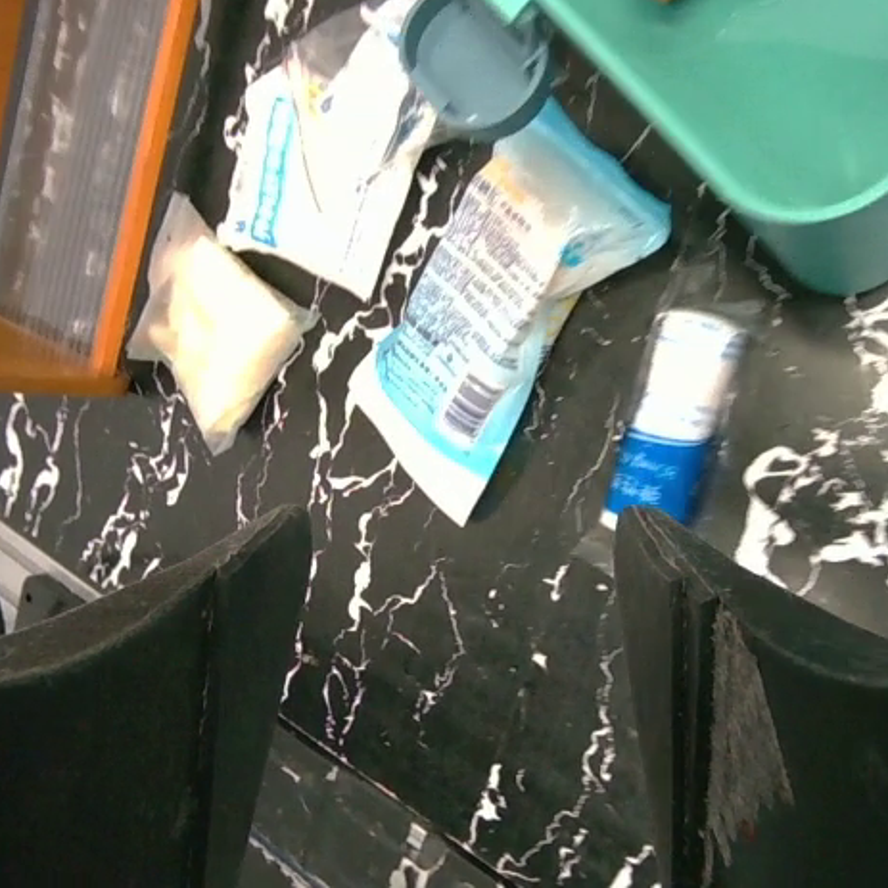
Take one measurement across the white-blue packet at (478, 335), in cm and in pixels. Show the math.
Real size ~ 15.3 cm
Endpoints: (395, 453), (606, 156)
Size in pixels = sqrt((606 - 395)**2 + (453 - 156)**2) = 364 px
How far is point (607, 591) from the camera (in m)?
0.303
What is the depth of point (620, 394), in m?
0.300
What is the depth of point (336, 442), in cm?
36.8
